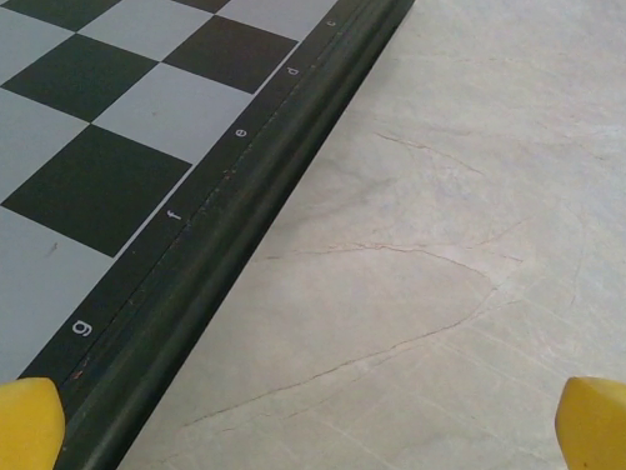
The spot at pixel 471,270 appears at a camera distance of 7.4 inches.
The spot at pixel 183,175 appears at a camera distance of 5.9 inches.
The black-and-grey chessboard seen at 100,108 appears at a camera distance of 6.5 inches.
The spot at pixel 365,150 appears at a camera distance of 8.8 inches.
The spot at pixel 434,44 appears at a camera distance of 11.0 inches.
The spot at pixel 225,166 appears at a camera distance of 6.1 inches.
